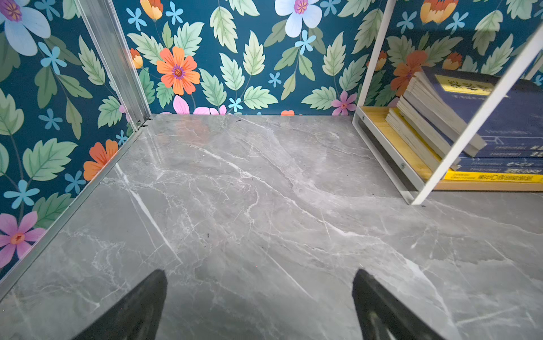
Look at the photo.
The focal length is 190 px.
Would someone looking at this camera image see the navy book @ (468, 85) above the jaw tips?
yes
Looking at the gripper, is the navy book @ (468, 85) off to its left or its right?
right
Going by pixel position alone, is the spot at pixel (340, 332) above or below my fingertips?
below
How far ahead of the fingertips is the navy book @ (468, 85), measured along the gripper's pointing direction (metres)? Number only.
0.204
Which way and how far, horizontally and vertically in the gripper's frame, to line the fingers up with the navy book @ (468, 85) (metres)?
right 0.275, up 0.071
